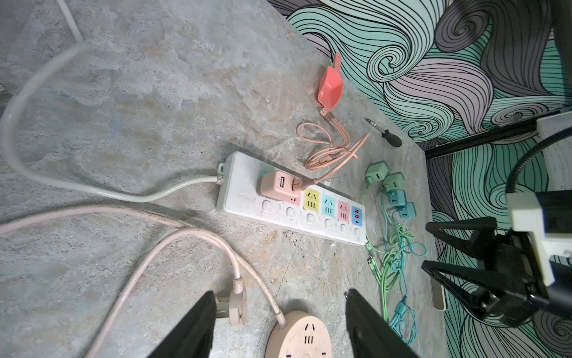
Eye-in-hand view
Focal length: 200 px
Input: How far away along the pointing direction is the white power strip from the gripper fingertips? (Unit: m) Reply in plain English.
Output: The axial distance from the jaws to the white power strip is 0.223m.
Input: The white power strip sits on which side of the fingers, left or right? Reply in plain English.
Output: In this image, the white power strip sits on the gripper's right.
